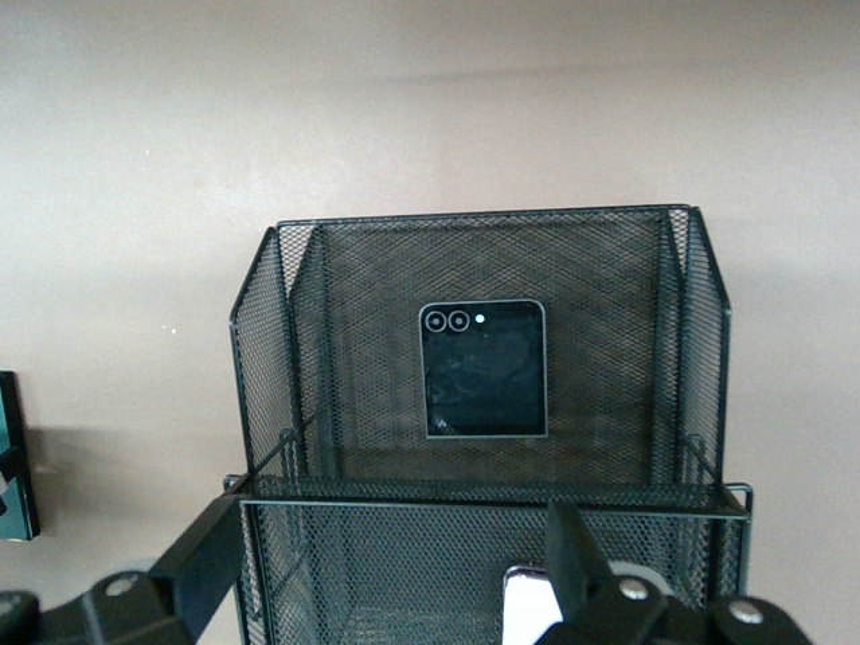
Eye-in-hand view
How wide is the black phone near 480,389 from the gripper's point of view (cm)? 7.1 cm
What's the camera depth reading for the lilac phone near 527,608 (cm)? 25.8 cm
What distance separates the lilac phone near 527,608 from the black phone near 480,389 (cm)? 11.5 cm
